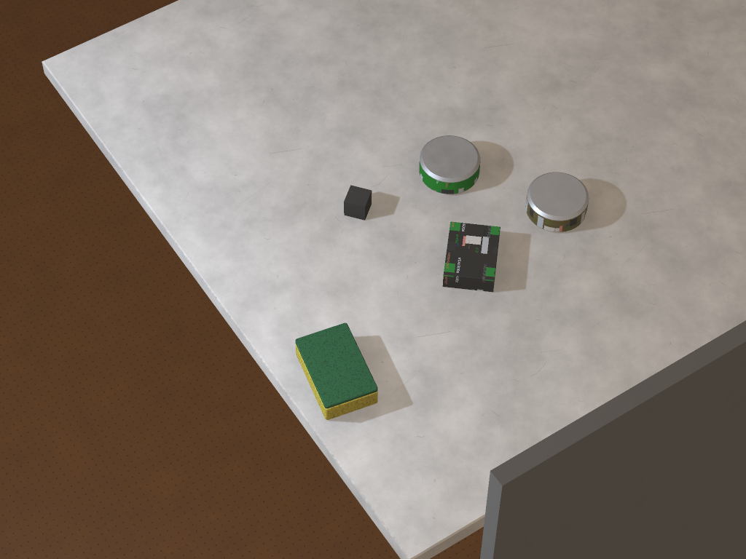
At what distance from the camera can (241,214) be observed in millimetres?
2414

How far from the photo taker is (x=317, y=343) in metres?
2.247

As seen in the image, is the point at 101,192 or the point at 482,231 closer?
the point at 482,231

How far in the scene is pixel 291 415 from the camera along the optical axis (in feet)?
10.396

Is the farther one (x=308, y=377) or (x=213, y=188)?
(x=213, y=188)

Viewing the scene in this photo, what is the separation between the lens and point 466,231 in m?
2.361

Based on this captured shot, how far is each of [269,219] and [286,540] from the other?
814mm

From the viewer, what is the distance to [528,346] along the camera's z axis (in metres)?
2.287

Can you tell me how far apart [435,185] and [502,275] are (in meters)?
0.168

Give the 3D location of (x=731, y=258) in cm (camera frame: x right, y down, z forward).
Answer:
(48.8, -2.9, 237.1)

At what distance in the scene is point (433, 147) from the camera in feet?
8.003

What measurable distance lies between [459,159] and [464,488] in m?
0.501

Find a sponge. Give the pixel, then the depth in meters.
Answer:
(336, 371), 2.221 meters

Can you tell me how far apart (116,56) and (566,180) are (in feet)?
2.299

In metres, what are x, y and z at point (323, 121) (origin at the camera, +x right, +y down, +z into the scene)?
(-0.071, -0.229, 2.513)

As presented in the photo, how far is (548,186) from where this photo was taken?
7.869 ft

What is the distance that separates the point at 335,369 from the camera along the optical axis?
7.294 feet

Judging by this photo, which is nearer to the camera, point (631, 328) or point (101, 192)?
point (631, 328)
